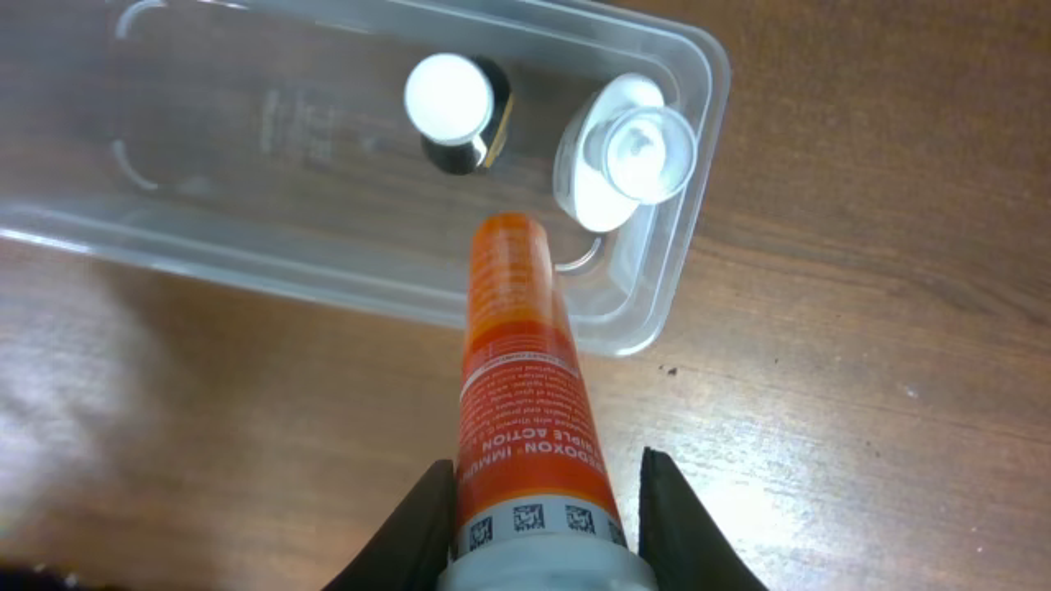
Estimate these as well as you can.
Does reaching the white cap near <447, 87> with the camera take a longer move than reaching the orange tube?
(1) yes
(2) no
-> (1) yes
Adding atmospheric haze in post, where far objects fade toward gray, which of the white cap near <447, 87> or the orange tube would keep more of its original color?
(1) the white cap
(2) the orange tube
-> (2) the orange tube
A graduated filter darkens the photo progressively toward its top edge. Which of the orange tube or the white cap near <447, 87> gets darkened more?
(1) the white cap
(2) the orange tube
-> (1) the white cap
